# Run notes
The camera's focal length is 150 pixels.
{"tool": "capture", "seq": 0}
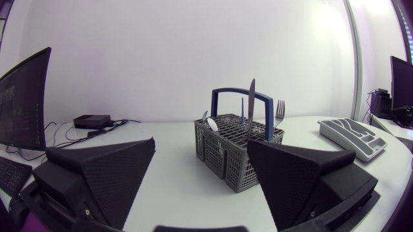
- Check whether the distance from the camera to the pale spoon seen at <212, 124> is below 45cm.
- yes
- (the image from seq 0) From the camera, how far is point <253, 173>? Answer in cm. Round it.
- roughly 28cm
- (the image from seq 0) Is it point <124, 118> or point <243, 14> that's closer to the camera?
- point <243, 14>
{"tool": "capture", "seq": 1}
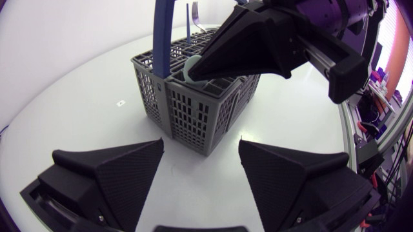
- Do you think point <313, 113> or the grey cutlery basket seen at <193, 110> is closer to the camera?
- the grey cutlery basket seen at <193, 110>
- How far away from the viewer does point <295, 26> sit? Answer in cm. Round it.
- roughly 7cm
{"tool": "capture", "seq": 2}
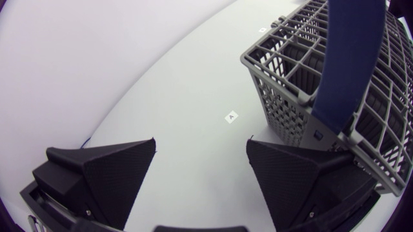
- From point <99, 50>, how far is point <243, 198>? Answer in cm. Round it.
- roughly 53cm
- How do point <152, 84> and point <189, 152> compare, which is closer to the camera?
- point <189, 152>
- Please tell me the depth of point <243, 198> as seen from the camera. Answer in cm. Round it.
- roughly 15cm
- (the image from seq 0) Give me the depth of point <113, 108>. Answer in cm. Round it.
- roughly 79cm
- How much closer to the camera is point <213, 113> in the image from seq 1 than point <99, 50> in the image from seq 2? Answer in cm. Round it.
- 23cm
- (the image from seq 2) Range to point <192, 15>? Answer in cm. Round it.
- roughly 47cm
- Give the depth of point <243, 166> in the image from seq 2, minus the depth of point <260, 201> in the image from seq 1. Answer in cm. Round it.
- 10cm
